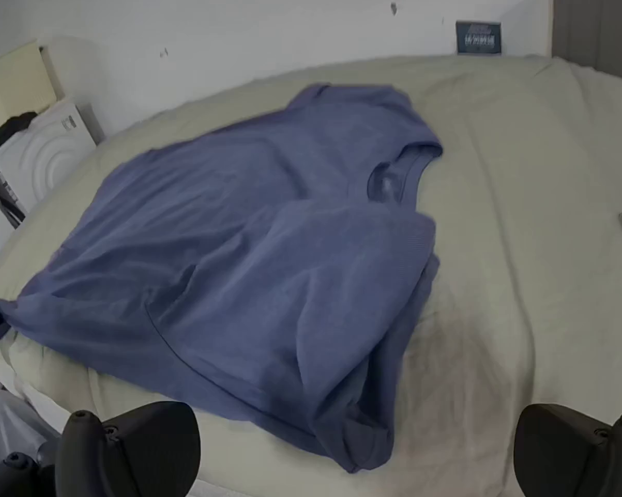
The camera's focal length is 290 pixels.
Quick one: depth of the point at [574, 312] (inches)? 5.4 in
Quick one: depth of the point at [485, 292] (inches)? 6.7 in
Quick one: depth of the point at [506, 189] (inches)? 9.2 in
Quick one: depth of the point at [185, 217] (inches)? 12.5 in
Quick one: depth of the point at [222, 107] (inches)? 28.9 in
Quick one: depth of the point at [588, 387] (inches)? 4.1 in
